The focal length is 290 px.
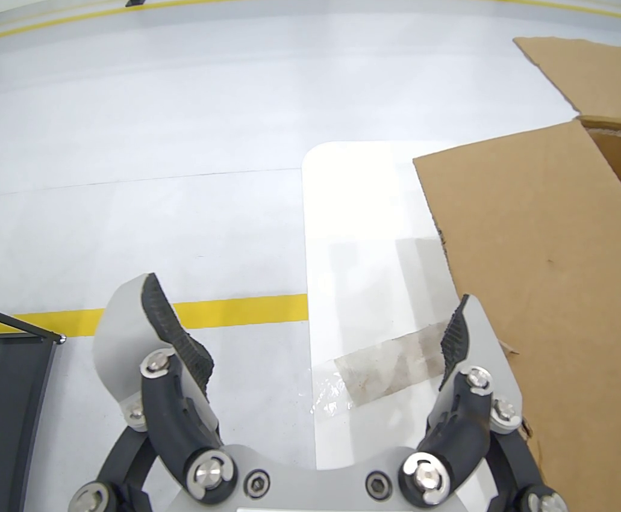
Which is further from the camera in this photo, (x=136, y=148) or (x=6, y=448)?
(x=136, y=148)

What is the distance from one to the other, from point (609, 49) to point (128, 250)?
1298 mm

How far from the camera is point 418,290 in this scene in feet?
0.999

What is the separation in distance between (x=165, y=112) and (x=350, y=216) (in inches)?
60.38

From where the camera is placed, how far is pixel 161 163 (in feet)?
4.308

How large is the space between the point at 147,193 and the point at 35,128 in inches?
34.26

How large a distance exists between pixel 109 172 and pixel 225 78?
799mm

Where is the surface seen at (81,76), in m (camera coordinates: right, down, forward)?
(-1.334, -1.048, 1.680)

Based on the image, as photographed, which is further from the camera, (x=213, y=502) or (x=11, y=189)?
(x=11, y=189)

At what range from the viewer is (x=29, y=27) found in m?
2.082

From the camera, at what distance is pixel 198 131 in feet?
4.628

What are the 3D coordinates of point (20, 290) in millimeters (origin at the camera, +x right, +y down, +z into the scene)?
(-1085, 124, 1017)

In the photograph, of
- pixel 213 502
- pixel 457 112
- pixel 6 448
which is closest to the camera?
pixel 213 502

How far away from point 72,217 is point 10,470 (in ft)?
2.991

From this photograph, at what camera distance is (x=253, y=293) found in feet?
3.263

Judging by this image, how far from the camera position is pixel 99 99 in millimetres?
1560

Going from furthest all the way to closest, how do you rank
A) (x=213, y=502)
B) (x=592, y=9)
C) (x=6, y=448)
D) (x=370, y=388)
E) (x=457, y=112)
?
(x=592, y=9)
(x=457, y=112)
(x=6, y=448)
(x=370, y=388)
(x=213, y=502)

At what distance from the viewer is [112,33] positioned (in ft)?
6.343

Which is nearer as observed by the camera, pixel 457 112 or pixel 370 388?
pixel 370 388

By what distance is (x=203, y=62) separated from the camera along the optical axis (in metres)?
1.710

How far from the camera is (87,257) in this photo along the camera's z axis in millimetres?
1081

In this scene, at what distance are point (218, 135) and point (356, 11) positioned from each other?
4.749 ft

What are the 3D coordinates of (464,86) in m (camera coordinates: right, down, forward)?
(0.828, -0.917, 1.581)
